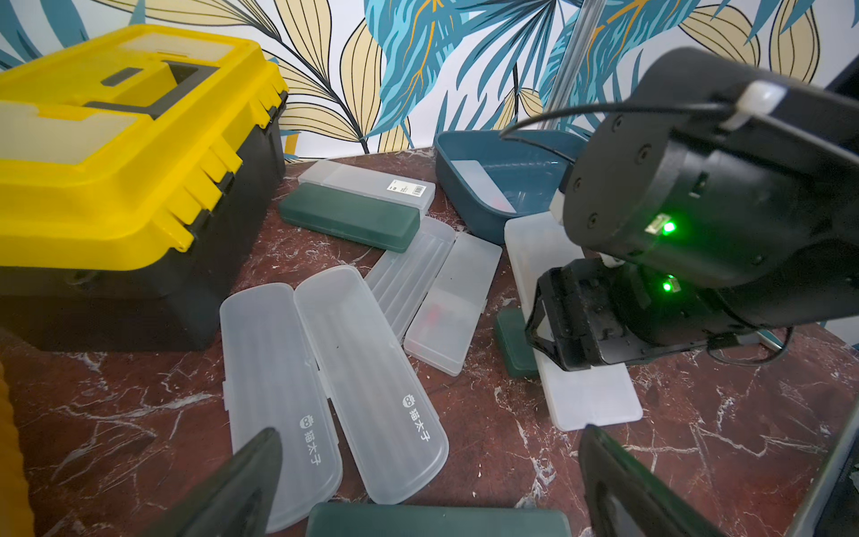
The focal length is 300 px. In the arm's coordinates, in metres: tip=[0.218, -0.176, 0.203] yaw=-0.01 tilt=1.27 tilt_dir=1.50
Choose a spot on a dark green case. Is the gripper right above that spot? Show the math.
Dark green case: at (437, 520)
Spot straight below the gripper: (384, 526)
Error right in the image ≈ 0.039 m
Error up in the image ≈ 0.004 m
Image right, in the arm's axes = (cos(yaw), sin(yaw)) = (cos(-0.01), sin(-0.01)) = (1.000, -0.010)
Image up, in the arm's axes = (-sin(yaw), cos(yaw)) = (0.010, 1.000)
Move = error right × image right + error up × image up = 0.039 × (1.000, -0.010) + 0.004 × (0.010, 1.000) = (0.039, 0.004) m
New position = tip + move = (0.218, -0.176) + (0.039, 0.004) = (0.257, -0.172) m
Length of the move = √(0.039² + 0.004²) = 0.039 m
Lined up (within 0.02 m)? 0.039 ≥ 0.02, so no
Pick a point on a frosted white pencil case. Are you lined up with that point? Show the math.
Frosted white pencil case: at (591, 399)
Spot straight below the gripper: (384, 526)
Error right in the image ≈ 0.139 m
Error up in the image ≈ 0.061 m
Image right, in the arm's axes = (cos(yaw), sin(yaw)) = (cos(-0.01), sin(-0.01)) = (1.000, -0.010)
Image up, in the arm's axes = (-sin(yaw), cos(yaw)) = (0.010, 1.000)
Move = error right × image right + error up × image up = 0.139 × (1.000, -0.010) + 0.061 × (0.010, 1.000) = (0.140, 0.060) m
New position = tip + move = (0.218, -0.176) + (0.140, 0.060) = (0.358, -0.116) m
Length of the move = √(0.140² + 0.060²) = 0.152 m
Lined up (within 0.02 m)? 0.152 ≥ 0.02, so no
